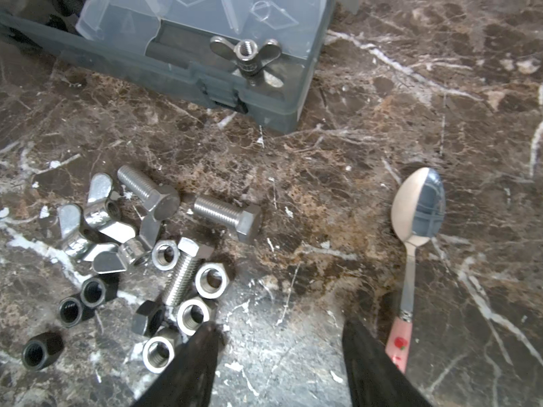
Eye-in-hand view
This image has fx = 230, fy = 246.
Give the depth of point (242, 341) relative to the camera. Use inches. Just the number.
6.8
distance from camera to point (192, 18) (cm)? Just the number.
19.0
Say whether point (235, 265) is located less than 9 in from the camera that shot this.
yes
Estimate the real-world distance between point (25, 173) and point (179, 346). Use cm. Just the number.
19.6
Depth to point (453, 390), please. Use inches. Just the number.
5.9
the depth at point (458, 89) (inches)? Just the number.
6.8
